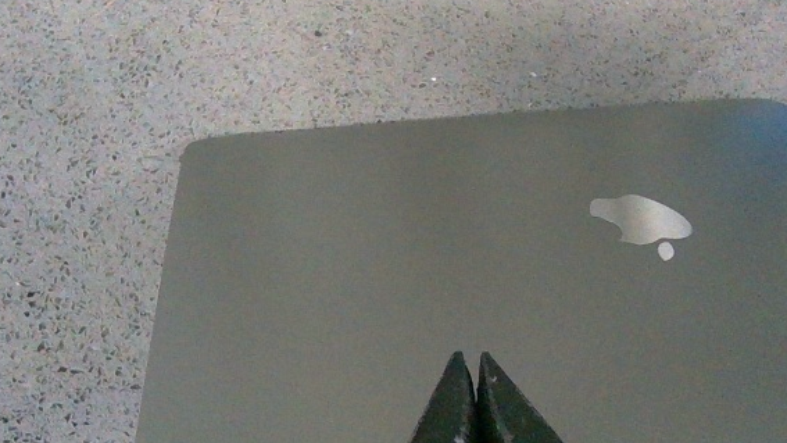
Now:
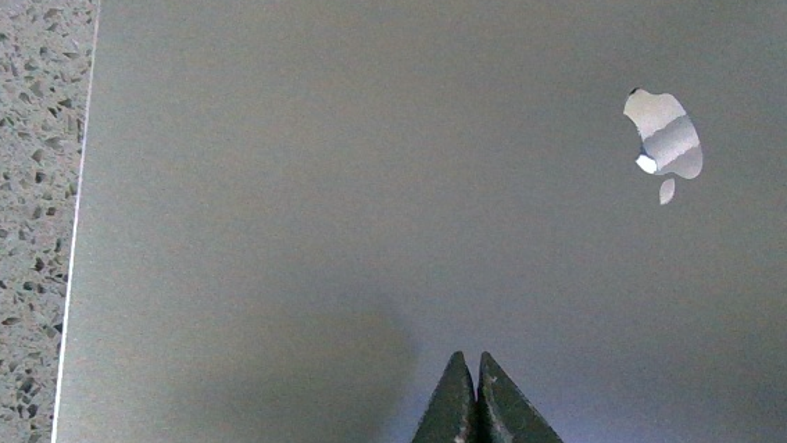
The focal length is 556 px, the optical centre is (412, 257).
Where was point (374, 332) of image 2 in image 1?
out of view
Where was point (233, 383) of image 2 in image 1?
out of view
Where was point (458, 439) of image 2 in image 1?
on the gripper
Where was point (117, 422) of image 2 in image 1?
out of view
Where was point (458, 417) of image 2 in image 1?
on the gripper
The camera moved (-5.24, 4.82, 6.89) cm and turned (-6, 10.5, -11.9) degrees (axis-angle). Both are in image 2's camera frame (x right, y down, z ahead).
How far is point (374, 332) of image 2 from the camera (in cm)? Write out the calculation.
In image 1: out of view, so can't triangulate
Depth ~ 10.5 cm
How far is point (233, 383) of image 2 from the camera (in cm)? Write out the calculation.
In image 1: out of view, so can't triangulate
Depth ~ 9.4 cm
